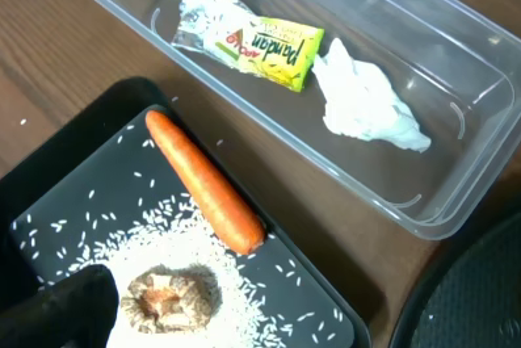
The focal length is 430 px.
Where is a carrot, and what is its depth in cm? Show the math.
Pixel: (231, 218)
Edge pixels: (188, 191), (215, 169)
Size in the image = sqrt((215 - 188)^2 + (191 - 169)^2) = 35 px
Real size ≈ 2.7 cm
Distance = focal length * real size / size in the image = 430 * 2.7 / 35 = 33.2 cm
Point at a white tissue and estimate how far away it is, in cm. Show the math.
Pixel: (369, 114)
Edge pixels: (331, 130), (390, 87)
Size in the image = sqrt((390 - 331)^2 + (130 - 87)^2) = 73 px
Real size ≈ 5.7 cm
Distance = focal length * real size / size in the image = 430 * 5.7 / 73 = 33.6 cm
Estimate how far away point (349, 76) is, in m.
0.328
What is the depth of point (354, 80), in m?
0.327
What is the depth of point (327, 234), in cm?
33.0
